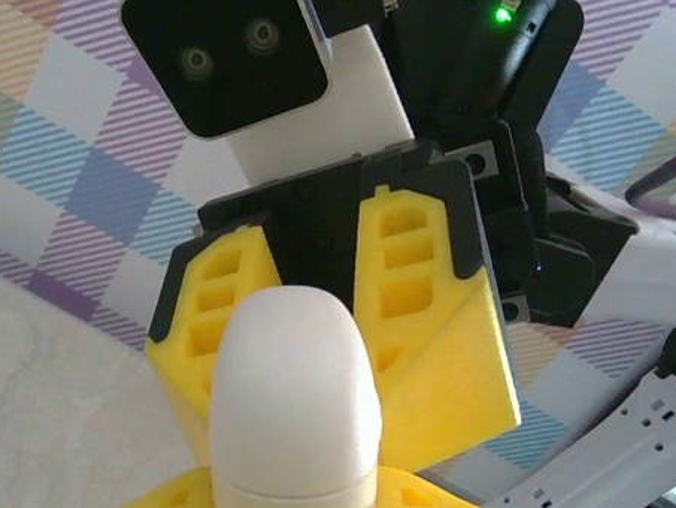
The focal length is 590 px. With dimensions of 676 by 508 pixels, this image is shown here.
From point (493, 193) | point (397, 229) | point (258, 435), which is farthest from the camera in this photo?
point (493, 193)

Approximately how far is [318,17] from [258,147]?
0.042 metres

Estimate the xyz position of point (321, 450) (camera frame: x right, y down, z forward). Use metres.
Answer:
(-0.002, 0.021, 0.062)

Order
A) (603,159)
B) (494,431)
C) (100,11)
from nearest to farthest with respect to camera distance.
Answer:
(494,431)
(100,11)
(603,159)

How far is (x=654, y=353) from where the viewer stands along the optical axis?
76.5cm

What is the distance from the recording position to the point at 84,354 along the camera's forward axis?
59.7 centimetres

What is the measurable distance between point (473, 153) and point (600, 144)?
0.569m

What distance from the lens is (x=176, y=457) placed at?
0.551 m

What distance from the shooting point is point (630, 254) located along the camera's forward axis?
0.917 feet

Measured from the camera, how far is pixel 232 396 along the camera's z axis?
6.4cm

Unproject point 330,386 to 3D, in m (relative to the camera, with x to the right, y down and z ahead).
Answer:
(-0.001, 0.015, 0.064)

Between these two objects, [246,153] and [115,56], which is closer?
[246,153]

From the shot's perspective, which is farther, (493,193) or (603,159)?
(603,159)

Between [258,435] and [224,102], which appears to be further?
[224,102]

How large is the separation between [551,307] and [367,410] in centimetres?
21.0

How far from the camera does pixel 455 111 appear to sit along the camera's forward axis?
0.221m

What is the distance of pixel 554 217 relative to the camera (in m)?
0.258

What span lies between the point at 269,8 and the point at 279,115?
0.089 feet

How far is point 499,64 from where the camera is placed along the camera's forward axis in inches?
8.55

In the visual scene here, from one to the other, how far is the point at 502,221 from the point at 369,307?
6.8cm

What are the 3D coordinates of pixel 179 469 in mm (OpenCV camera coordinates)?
(-151, 206, 540)

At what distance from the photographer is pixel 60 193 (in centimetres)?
67.0

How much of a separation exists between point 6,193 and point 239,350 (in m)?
0.715
